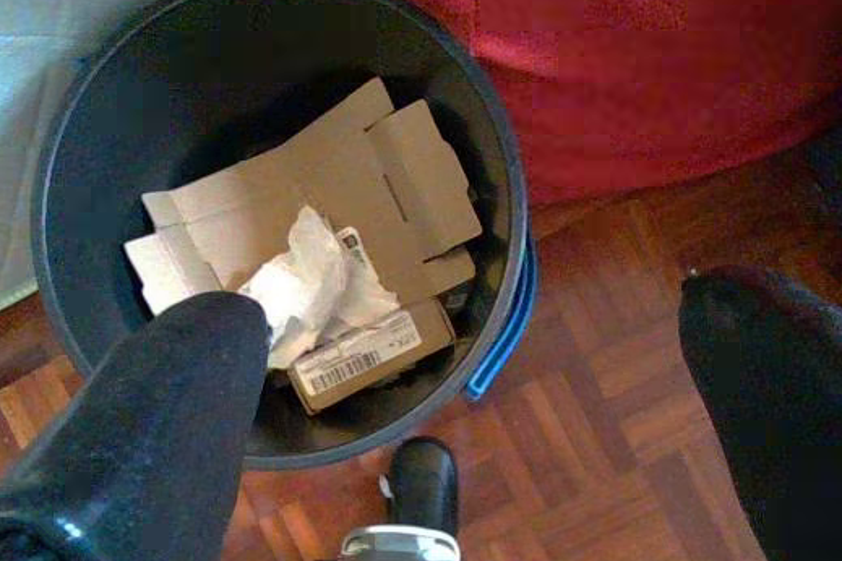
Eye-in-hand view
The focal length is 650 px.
Input: How long is the cardboard near column 416, row 331 in actual size? [cm] Return JSON.
Output: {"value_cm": 12.4}
Input: From this photo, how wide is the cardboard near column 416, row 331? [cm] Return JSON.
Output: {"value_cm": 4.1}
Input: Say the depth of the white tissue near column 318, row 291. [cm] Return JSON.
Output: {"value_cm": 48.2}
